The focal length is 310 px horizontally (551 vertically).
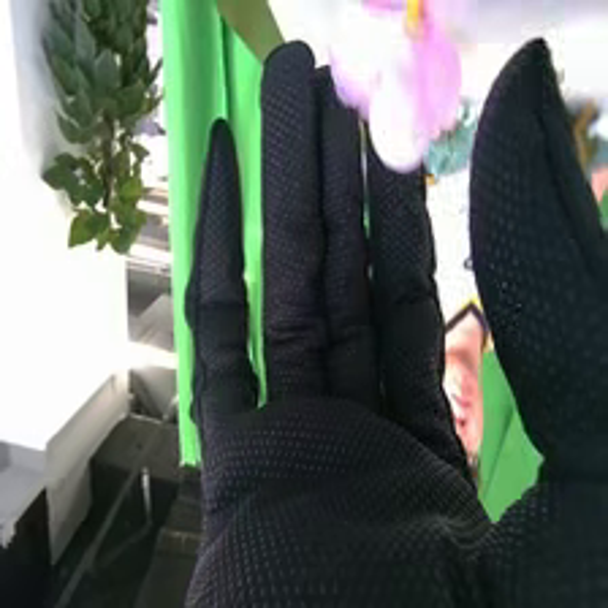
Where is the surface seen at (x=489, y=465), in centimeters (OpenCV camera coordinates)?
(83.1, 41.8, 138.3)

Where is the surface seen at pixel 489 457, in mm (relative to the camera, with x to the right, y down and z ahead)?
(827, 396, 1377)

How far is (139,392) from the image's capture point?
11.680ft

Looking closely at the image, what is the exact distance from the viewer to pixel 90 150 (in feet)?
6.548

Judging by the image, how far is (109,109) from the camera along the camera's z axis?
6.395ft

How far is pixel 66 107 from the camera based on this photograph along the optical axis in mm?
1868

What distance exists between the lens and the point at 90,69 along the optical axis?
5.986 ft

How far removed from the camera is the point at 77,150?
1967mm

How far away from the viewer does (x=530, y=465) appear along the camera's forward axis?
1.318m

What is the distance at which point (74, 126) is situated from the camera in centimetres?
190.5

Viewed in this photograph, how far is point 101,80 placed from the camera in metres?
1.867
